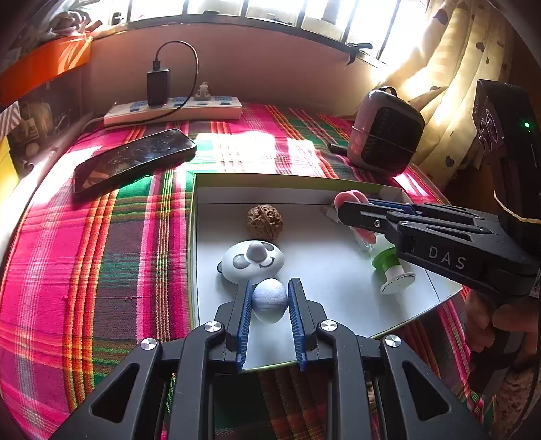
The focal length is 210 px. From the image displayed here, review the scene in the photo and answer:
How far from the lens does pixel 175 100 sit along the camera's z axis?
0.321 metres

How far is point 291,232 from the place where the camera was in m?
0.187

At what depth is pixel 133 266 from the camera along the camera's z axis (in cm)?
13.4

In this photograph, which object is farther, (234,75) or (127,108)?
(234,75)

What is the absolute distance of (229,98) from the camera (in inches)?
14.27

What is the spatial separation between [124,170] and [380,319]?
28.7cm

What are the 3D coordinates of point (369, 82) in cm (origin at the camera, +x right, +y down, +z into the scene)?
(29.8, -41.9, 49.6)

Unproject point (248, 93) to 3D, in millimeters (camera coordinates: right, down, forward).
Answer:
(-53, -318, 463)

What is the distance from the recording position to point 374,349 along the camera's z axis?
0.209ft

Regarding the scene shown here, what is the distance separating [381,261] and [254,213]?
0.118 m

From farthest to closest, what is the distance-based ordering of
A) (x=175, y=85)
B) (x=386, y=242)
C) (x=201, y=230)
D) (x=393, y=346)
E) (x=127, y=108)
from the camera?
1. (x=175, y=85)
2. (x=127, y=108)
3. (x=386, y=242)
4. (x=201, y=230)
5. (x=393, y=346)

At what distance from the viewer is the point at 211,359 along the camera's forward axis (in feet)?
0.206

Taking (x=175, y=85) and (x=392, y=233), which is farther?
(x=175, y=85)

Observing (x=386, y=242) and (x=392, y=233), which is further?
(x=386, y=242)

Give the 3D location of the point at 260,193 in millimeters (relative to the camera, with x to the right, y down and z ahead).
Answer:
(-9, -25, 194)

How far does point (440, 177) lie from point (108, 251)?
1.090 m

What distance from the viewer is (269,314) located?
0.347 ft

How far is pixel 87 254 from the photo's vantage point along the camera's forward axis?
0.127m

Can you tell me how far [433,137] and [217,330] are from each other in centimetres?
86.9

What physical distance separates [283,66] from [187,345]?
568 mm

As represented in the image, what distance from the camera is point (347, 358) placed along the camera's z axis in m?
0.057

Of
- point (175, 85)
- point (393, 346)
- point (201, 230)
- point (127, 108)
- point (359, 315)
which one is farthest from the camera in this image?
point (175, 85)

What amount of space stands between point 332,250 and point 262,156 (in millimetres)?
153
